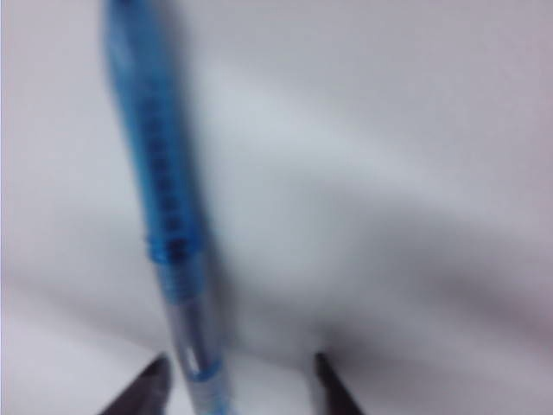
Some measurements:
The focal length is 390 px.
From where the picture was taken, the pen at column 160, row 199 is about 7.8 cm away.
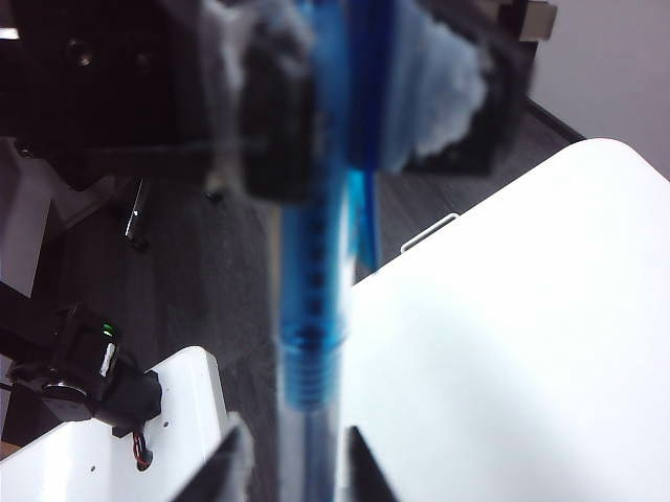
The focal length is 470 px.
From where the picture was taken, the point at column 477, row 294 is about 52.3 cm away.
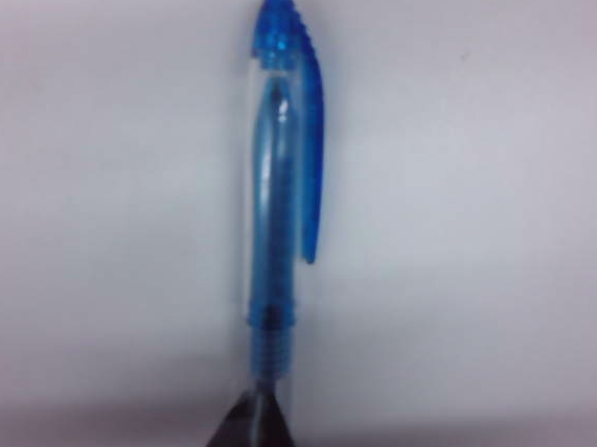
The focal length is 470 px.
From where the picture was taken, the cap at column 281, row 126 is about 10.1 cm away.
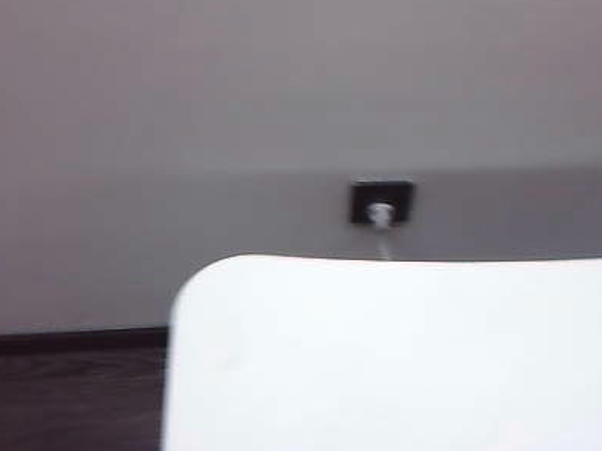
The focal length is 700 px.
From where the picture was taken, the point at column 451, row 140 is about 91.7 cm away.
